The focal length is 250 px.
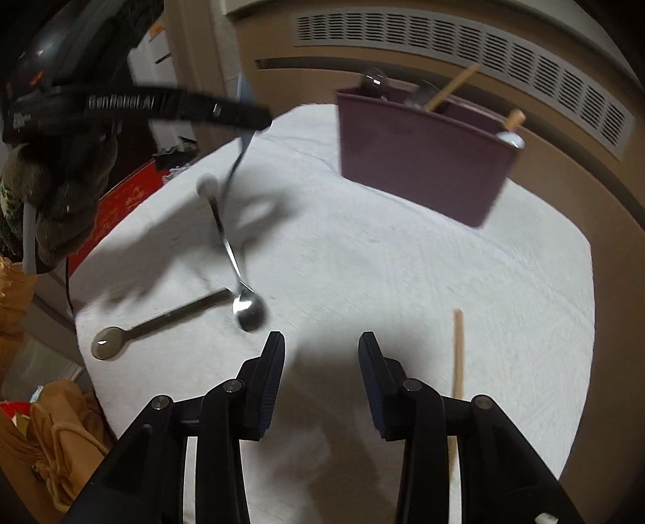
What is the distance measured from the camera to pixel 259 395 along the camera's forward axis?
0.244ft

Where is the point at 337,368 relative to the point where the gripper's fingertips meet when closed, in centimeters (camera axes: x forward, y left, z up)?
(3.0, -1.0, -2.7)

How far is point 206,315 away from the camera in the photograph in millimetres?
185

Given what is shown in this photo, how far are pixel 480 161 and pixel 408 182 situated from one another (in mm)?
81

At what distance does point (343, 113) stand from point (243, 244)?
0.165 metres

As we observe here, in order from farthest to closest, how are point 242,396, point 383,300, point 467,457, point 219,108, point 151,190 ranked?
point 151,190 > point 383,300 > point 219,108 > point 242,396 > point 467,457

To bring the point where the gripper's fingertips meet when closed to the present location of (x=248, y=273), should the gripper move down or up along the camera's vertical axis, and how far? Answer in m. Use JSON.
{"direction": "up", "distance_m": 0.037}

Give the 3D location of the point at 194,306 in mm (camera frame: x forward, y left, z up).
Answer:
(189, 107, -28)

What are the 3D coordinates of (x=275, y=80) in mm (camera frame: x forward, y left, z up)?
(439, 105, 447)

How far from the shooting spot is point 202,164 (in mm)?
330

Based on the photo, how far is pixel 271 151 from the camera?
0.324m

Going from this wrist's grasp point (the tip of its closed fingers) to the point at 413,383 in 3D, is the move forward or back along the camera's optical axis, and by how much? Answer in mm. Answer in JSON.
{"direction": "back", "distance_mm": 51}

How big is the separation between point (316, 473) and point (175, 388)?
11.9 cm

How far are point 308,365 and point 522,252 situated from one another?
24.5 centimetres

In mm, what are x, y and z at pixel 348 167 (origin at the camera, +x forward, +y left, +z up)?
(262, -31, 121)

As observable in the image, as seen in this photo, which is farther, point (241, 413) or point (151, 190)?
point (151, 190)

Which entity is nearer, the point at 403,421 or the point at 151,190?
the point at 403,421

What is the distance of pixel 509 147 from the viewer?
0.143 m

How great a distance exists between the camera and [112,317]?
0.186 m

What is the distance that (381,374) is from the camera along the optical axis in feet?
0.286

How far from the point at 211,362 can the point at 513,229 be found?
33.2cm

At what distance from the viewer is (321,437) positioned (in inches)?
5.22

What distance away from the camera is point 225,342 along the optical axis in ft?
0.564

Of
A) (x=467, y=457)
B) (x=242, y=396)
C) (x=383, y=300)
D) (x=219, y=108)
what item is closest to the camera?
(x=467, y=457)

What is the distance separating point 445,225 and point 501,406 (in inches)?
7.05

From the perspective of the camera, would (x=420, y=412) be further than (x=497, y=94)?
No

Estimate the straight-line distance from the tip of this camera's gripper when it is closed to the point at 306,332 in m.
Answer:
0.048
